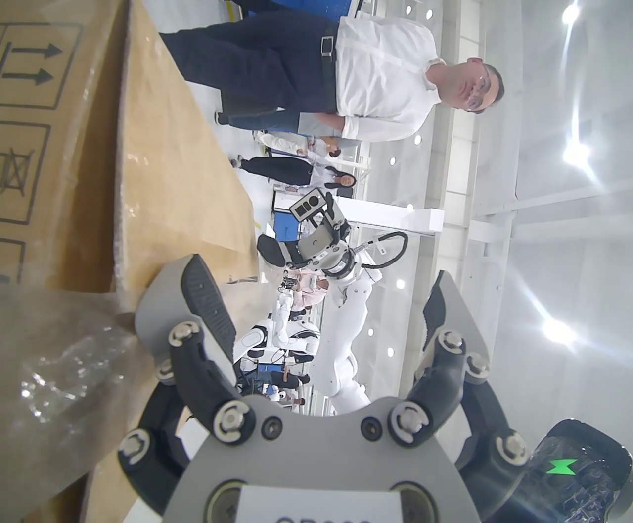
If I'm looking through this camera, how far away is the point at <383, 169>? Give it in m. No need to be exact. 6.18 meters
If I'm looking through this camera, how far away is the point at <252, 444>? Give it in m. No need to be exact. 0.05 meters
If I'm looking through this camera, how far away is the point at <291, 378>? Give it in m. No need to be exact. 4.06 meters
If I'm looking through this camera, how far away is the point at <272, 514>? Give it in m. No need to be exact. 0.04 meters
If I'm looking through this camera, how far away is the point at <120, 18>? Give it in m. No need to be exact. 0.07 meters
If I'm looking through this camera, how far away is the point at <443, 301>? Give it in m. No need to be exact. 0.10 meters
